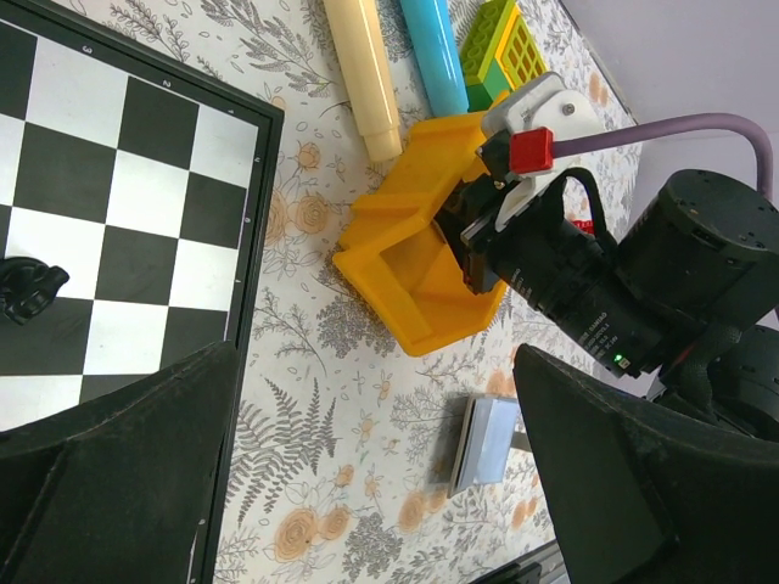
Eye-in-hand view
Input: Tell me the distance between the camera and the blue cylinder at (429,23).
Output: 35.7 cm
Input: From the tips of the fingers, how far forward along the approach axis is the cream cylinder at (353,18)?
Output: 25.1 cm
Input: For alignment with the blue cylinder at (429,23), would you move the gripper left or right?
Output: right
Input: lateral delta fingertips to the cream cylinder at (353,18)
Output: 1.6 cm left
